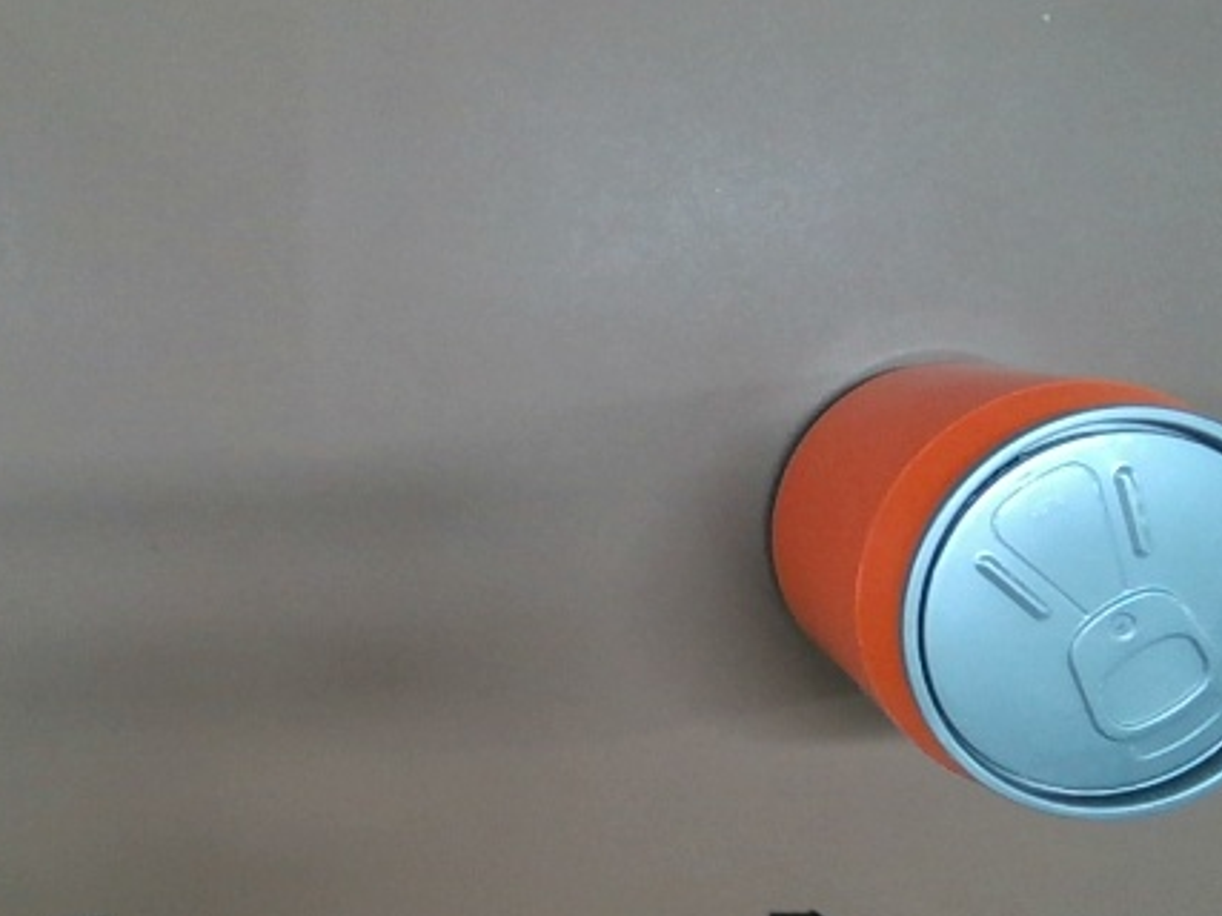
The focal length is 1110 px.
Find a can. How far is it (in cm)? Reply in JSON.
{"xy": [1066, 573], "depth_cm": 42.5}
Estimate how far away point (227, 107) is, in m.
0.59
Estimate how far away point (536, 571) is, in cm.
64.0
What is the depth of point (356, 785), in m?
0.67
